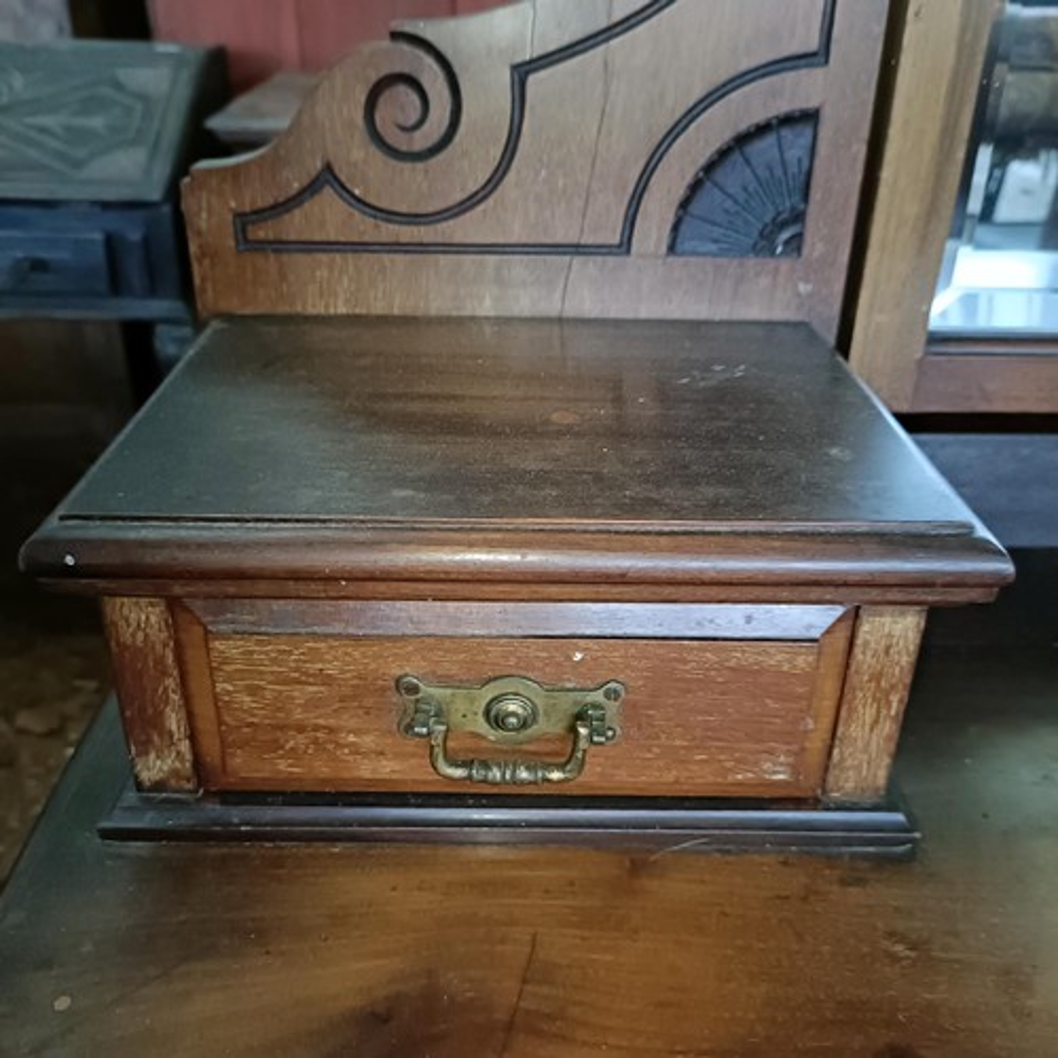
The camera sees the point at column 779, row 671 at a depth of 653 millimetres.
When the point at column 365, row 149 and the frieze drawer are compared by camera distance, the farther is the point at column 365, row 149.
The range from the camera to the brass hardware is 657 millimetres.
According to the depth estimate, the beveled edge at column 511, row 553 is 606 millimetres from the camera.
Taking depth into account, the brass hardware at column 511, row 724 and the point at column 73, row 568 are 170 millimetres apart.
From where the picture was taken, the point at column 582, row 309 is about 820 millimetres away.
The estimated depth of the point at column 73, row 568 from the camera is 611 millimetres.
